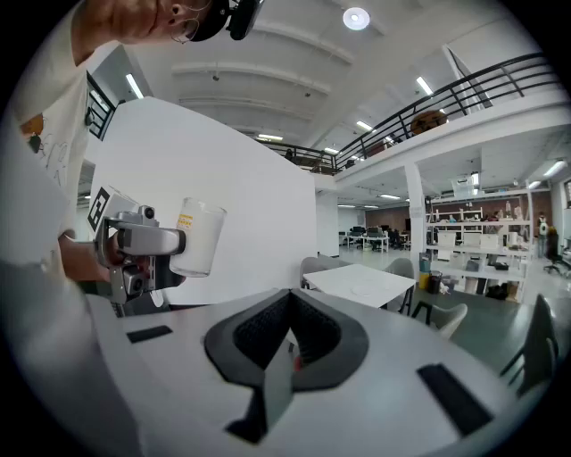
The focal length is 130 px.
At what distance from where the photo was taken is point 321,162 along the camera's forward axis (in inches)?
171.17

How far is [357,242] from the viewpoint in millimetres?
7423

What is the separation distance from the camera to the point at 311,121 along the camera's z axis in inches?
209.19

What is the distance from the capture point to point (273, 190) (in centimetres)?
191.4

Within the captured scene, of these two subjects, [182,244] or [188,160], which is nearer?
[182,244]

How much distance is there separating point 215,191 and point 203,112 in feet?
19.627

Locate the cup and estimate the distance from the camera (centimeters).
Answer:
(198,236), 12.6 centimeters

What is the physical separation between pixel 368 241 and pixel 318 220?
361.6 centimetres

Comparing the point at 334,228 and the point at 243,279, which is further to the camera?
the point at 334,228

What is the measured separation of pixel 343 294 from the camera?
0.803 meters

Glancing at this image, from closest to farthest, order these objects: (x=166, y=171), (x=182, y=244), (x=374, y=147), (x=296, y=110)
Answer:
(x=182, y=244), (x=166, y=171), (x=374, y=147), (x=296, y=110)

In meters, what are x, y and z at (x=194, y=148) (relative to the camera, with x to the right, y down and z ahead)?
(-1.335, -1.103, 1.554)

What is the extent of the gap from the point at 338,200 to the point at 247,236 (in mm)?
5900

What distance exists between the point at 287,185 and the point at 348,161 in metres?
4.103

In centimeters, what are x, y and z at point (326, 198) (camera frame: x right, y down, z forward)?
(166.3, -115.5, 559.9)

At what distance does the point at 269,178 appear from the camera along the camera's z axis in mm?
1913

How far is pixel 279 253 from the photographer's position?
187.1 cm

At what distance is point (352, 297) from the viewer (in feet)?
2.442
